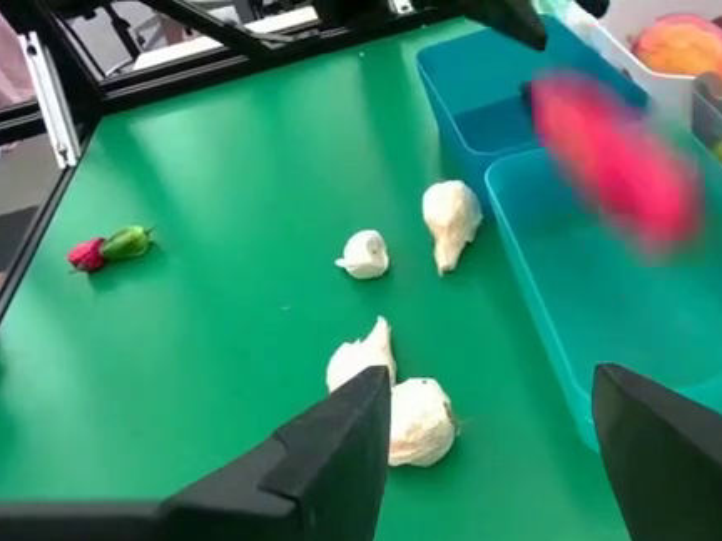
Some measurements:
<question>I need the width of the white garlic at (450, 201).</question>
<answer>Roughly 3.8 centimeters</answer>
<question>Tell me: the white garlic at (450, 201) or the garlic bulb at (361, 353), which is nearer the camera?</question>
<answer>The garlic bulb</answer>
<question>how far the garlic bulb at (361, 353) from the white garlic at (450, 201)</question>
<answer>Roughly 12.8 centimeters</answer>
